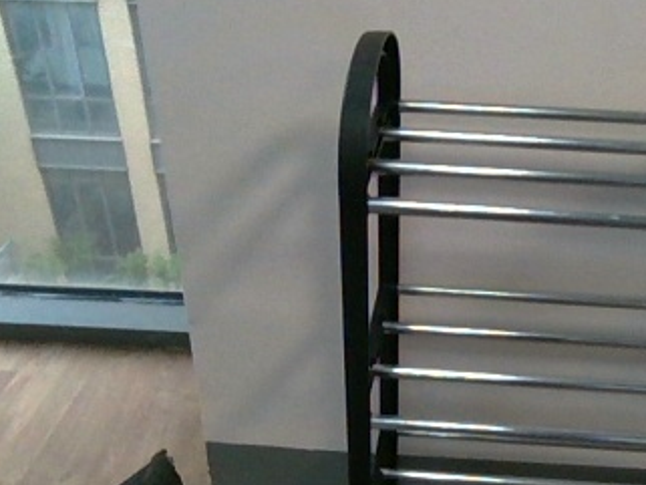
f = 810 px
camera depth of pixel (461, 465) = 72.2 cm
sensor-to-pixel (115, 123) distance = 119.7 cm
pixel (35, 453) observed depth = 95.8 cm
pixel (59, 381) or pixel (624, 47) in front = pixel (624, 47)
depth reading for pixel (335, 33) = 55.4 cm
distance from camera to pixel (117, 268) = 130.5 cm
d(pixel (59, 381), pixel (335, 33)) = 72.9 cm
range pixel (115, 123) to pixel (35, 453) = 47.6 cm
